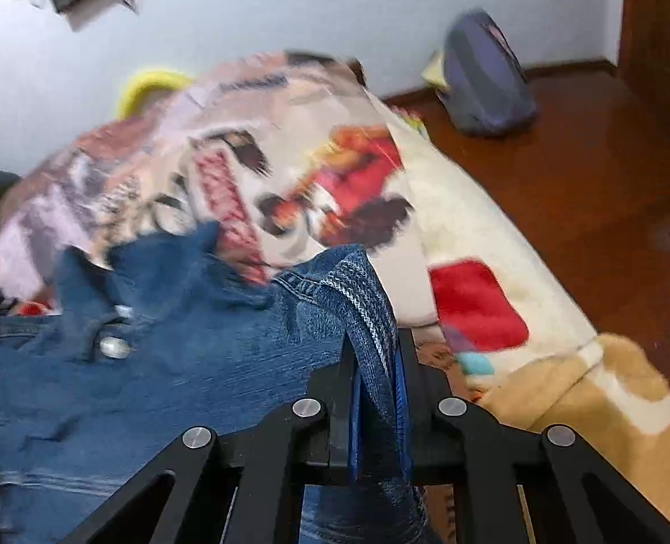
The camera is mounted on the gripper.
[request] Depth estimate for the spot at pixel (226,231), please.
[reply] 0.352 metres.
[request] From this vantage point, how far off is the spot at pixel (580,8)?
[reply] 0.921 metres.
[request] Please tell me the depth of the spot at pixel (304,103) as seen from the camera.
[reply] 0.413 metres.
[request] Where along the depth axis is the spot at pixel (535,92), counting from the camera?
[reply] 1.133 metres.
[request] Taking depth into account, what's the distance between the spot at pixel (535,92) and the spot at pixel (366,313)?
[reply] 1.500 metres.
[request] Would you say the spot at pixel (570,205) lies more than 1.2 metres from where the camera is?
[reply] No.
